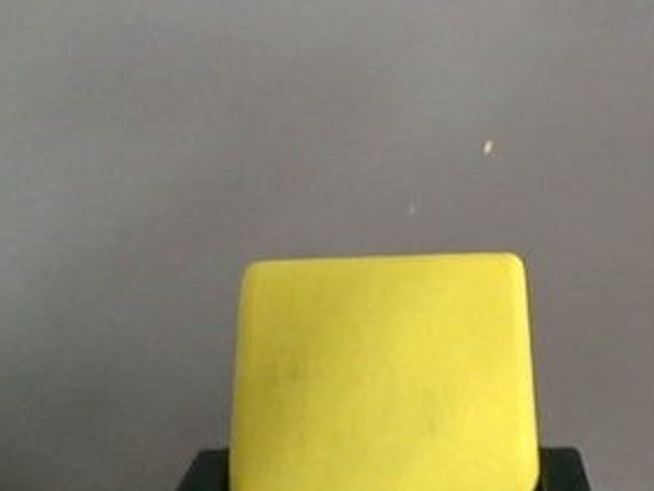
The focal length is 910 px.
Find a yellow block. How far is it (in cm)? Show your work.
Position in the image: (386, 447)
Opposite edges: (234, 415), (533, 415)
Apparent size = 533 - 234 = 299 px
Real size: about 4.7 cm
Depth = focal length * real size / apparent size = 910 * 4.7 / 299 = 14.3 cm
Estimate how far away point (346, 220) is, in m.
0.41
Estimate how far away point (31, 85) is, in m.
0.37
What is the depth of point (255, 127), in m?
0.39
